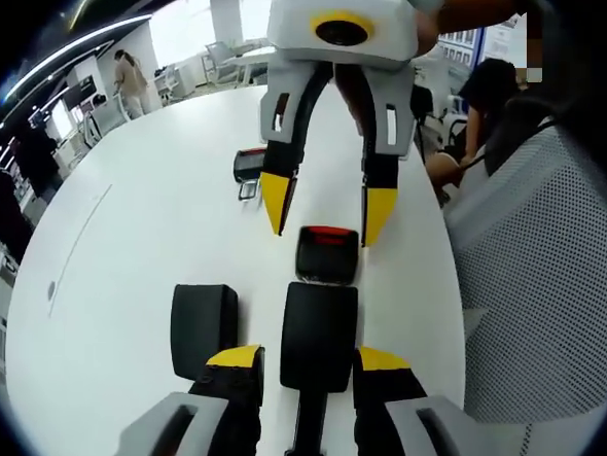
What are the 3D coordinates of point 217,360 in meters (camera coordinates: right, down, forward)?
(-0.039, 0.059, 0.079)

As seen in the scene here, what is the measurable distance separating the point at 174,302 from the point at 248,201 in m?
0.143

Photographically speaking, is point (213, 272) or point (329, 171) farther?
point (329, 171)

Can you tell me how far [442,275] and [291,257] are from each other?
0.154 meters

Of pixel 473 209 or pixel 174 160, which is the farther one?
pixel 174 160

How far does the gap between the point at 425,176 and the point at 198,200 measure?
0.313 m

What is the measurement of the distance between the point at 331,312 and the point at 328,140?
26.9 cm

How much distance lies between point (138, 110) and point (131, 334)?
338.0 cm

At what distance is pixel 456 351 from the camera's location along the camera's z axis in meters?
0.137

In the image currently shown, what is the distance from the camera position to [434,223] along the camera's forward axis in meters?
0.222

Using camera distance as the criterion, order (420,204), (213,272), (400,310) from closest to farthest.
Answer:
(400,310) < (213,272) < (420,204)

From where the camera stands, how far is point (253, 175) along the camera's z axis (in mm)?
259

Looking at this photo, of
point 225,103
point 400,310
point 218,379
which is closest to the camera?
point 218,379

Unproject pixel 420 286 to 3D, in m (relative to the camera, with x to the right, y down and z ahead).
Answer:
(0.111, 0.054, 0.179)

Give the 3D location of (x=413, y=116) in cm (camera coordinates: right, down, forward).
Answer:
(7.5, -7.8, 12.2)

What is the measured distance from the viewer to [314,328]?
5.40 inches

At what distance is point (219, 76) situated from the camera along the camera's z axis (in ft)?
7.020

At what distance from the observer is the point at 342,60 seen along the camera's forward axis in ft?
0.360

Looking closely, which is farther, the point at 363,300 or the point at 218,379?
the point at 363,300

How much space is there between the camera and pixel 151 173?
0.312 meters

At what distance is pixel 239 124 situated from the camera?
1.256 feet

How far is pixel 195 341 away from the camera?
5.24 inches

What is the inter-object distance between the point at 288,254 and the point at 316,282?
1.60 inches
